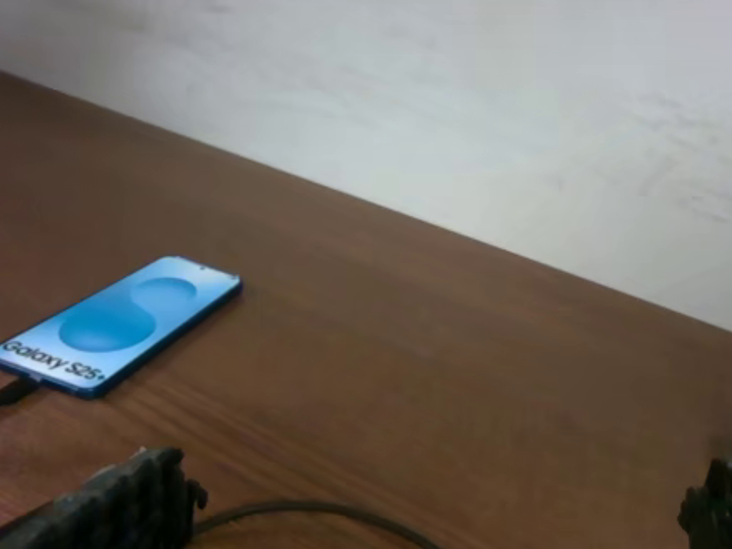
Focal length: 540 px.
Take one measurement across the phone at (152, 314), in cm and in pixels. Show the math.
Actual span ≈ 15.5 cm
Opposite edges: (31, 379), (229, 274)
Span in the image = √((229 − 31)² + (379 − 274)²) = 224 px
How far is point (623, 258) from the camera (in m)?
0.606
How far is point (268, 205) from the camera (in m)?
0.609
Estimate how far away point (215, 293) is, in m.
0.418
